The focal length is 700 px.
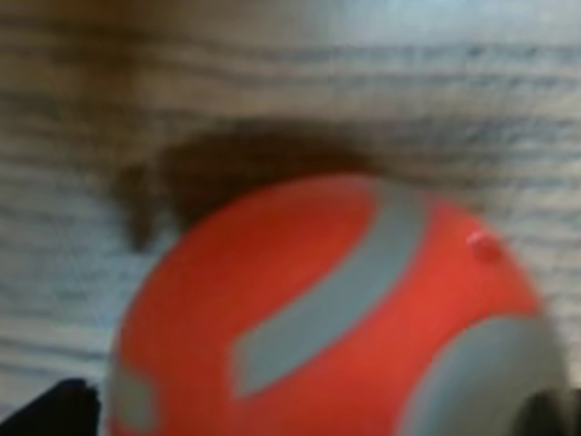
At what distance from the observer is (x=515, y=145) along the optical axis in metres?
0.109

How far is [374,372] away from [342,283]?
10 millimetres

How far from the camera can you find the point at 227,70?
103 millimetres

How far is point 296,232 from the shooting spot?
8.7 cm

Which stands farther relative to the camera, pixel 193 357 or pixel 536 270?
pixel 536 270

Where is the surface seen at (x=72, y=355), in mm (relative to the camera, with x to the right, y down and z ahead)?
(-38, 24, 127)

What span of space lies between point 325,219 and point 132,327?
0.029 m

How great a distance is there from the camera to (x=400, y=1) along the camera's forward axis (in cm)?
9.8

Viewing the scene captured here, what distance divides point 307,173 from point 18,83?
45 mm

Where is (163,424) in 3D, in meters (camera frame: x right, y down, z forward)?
(-0.015, 0.024, 0.085)

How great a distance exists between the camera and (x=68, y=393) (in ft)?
0.296

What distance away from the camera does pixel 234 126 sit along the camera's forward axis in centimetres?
10.7

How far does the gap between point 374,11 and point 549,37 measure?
27mm

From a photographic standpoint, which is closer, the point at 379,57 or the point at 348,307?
the point at 348,307

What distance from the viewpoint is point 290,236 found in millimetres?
87

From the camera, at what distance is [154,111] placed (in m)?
0.106

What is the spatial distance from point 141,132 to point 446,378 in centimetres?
5.8

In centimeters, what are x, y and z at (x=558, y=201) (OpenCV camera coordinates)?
(4.4, -0.3, 11.4)

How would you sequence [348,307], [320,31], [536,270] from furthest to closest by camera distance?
1. [536,270]
2. [320,31]
3. [348,307]

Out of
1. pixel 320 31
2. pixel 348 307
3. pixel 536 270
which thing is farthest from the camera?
pixel 536 270

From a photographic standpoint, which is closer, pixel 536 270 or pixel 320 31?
pixel 320 31

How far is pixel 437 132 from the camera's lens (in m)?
0.108
